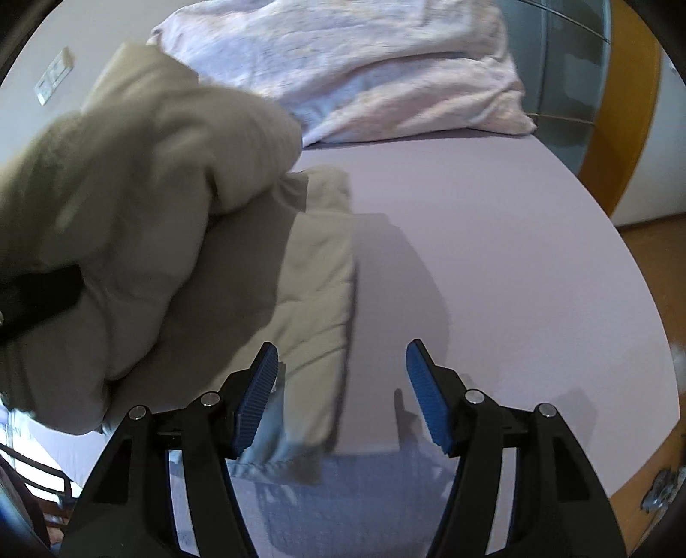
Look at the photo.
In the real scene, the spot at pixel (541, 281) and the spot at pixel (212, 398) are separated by 0.257m, point to point.
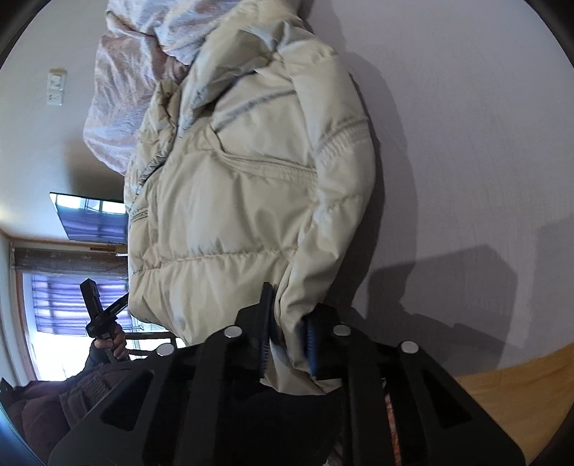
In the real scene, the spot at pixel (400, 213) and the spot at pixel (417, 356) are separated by 0.086m, point to point.
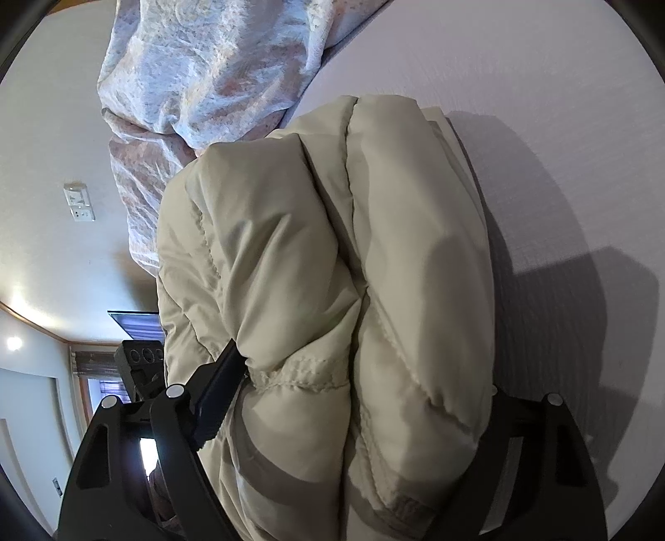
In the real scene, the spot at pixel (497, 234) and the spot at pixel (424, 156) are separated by 0.050m, point to point.
